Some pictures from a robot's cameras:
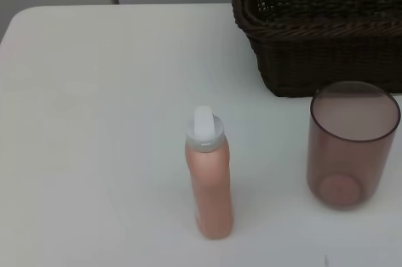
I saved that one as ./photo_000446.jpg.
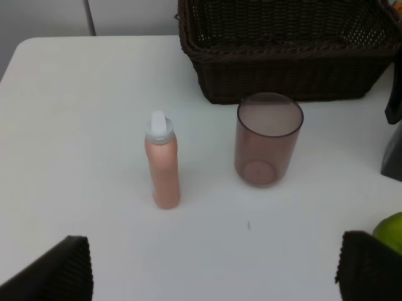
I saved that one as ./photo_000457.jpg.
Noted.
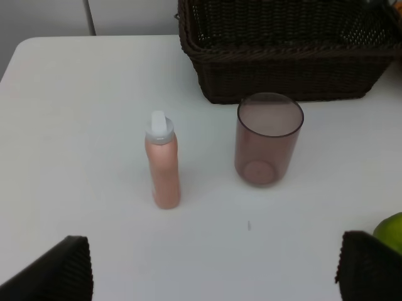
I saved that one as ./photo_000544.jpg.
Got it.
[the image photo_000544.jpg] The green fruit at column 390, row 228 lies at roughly 36.5 cm from the camera.
